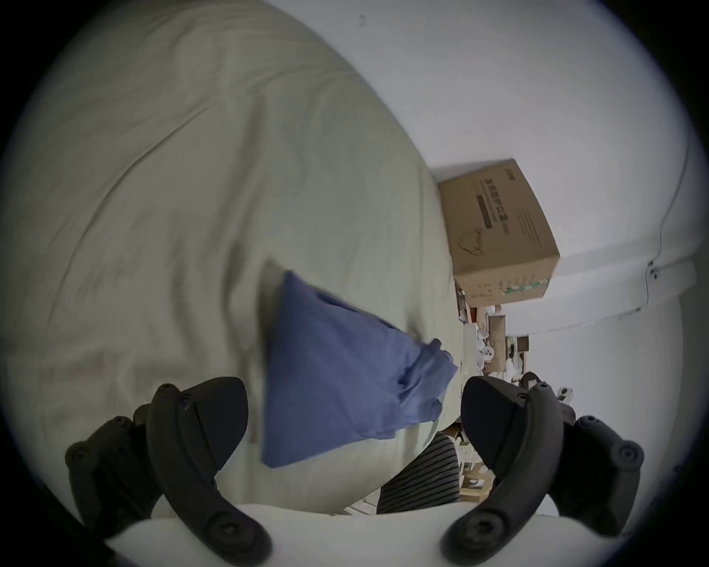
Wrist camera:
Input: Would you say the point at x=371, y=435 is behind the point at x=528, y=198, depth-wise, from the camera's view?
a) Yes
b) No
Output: b
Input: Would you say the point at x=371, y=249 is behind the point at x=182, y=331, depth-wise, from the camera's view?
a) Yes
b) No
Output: a
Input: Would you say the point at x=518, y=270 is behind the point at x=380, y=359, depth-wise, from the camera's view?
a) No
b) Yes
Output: b
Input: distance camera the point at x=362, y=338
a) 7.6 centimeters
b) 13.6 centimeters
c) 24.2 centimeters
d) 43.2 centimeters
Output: c
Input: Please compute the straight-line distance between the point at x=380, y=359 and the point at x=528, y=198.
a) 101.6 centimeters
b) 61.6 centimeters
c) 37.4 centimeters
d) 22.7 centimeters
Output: a
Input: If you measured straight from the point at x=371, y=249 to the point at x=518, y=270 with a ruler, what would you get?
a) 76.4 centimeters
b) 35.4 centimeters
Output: a
